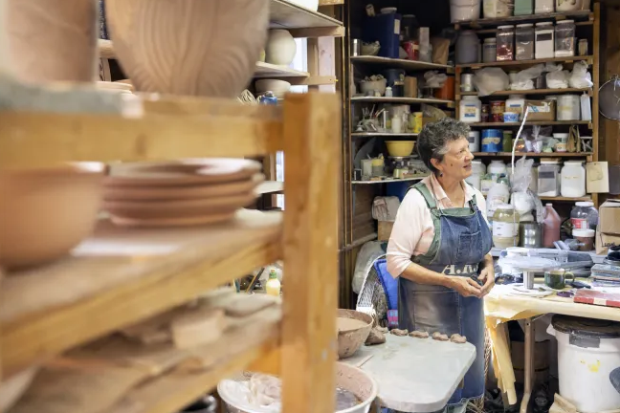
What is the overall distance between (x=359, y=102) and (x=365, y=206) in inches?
35.6

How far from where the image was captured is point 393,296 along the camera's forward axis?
162 inches

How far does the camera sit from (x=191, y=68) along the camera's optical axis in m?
0.86

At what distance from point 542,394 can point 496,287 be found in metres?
0.84

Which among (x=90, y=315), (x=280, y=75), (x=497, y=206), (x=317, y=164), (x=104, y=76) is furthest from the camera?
(x=497, y=206)

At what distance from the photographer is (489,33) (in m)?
5.97

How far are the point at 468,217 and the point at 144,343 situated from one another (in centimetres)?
267

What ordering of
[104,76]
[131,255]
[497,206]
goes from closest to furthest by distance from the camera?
1. [131,255]
2. [104,76]
3. [497,206]

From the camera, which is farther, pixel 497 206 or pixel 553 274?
pixel 497 206

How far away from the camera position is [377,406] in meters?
2.14

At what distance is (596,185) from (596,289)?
1.91 metres

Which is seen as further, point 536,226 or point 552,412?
point 536,226

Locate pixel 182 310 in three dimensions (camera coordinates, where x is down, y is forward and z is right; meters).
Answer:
(0.14, 0.87, -0.17)

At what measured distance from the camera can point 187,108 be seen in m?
0.64

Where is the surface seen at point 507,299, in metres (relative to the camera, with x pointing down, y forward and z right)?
(0.52, 3.73, 1.11)

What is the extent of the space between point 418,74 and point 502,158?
1084 mm

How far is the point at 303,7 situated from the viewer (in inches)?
121

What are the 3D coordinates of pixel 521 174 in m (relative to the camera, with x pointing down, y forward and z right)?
(-0.27, 5.60, 1.79)

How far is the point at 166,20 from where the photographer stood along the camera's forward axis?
840mm

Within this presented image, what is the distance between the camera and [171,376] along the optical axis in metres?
0.72

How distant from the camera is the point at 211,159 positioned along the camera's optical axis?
101 centimetres

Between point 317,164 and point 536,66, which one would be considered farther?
point 536,66

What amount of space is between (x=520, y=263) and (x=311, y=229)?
3.37 meters
